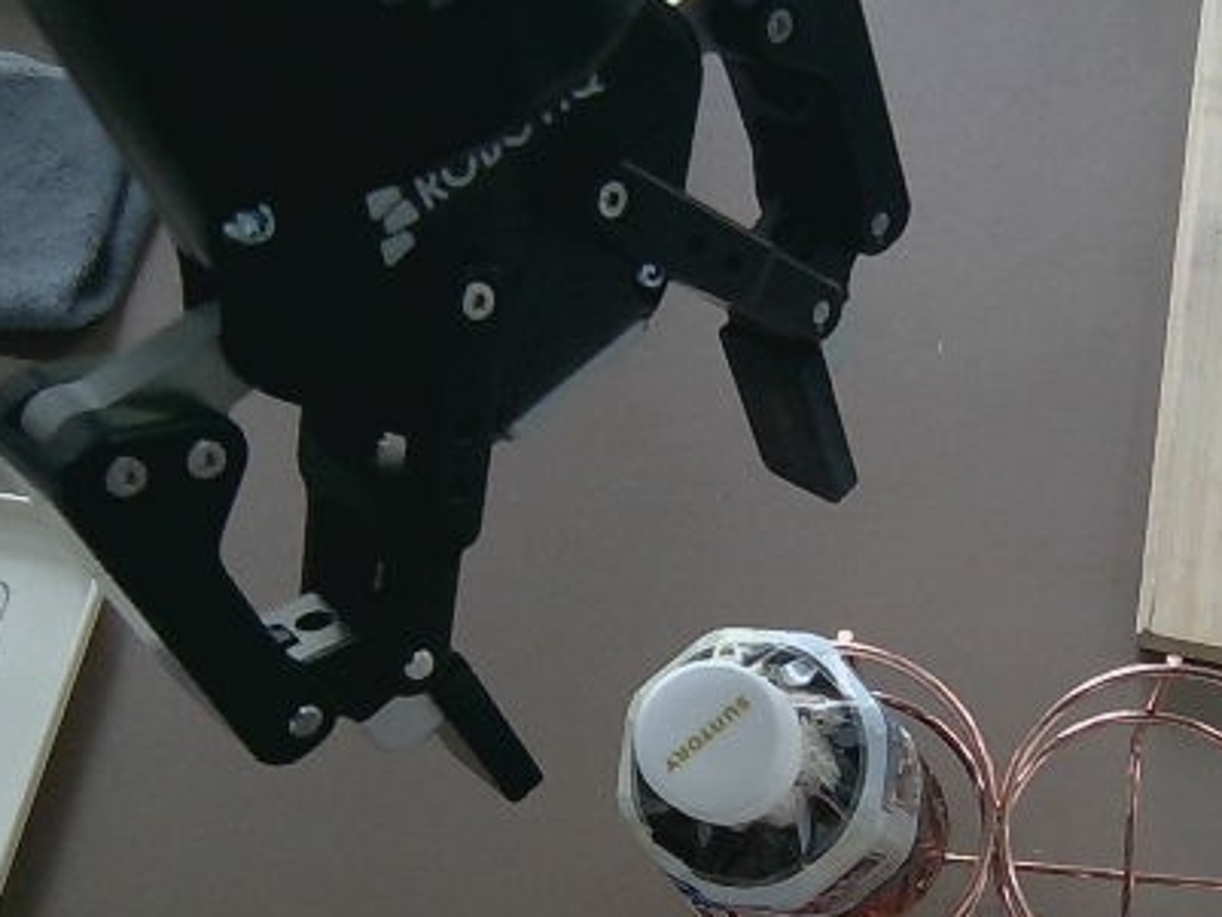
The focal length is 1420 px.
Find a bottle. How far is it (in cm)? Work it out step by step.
Location: (775, 793)
Opposite edges: (675, 881), (879, 707)
Size in the image = sqrt((879 - 675)^2 + (881 - 707)^2) = 268 px
Physical size: about 6.0 cm
Depth = focal length * physical size / size in the image = 1420 * 6.0 / 268 = 31.8 cm
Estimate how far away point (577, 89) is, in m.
0.185
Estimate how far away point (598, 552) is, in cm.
52.3
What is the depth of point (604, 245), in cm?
20.5
